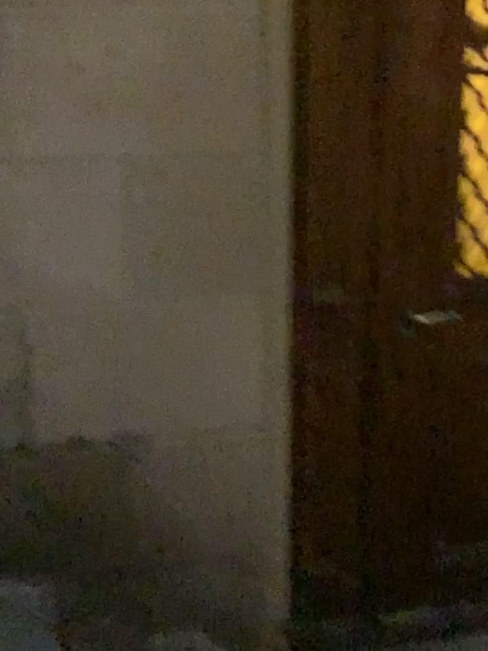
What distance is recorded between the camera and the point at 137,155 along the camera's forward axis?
223cm

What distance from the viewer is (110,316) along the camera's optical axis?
2.31 m

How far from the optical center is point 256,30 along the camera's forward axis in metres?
2.26

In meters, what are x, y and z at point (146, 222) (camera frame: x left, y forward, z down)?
(0.20, 2.27, -0.21)

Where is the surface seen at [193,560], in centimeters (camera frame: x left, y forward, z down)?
(11, 248, 51)

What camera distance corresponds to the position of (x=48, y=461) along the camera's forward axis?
7.76ft

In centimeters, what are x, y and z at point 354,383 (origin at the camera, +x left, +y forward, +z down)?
(-28, 282, 15)

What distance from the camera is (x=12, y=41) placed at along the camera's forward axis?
2138 millimetres

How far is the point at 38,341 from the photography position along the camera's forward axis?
2298 mm

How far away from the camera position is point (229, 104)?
2.25 m

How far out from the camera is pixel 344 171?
8.59ft

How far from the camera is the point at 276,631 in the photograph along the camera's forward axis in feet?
8.79
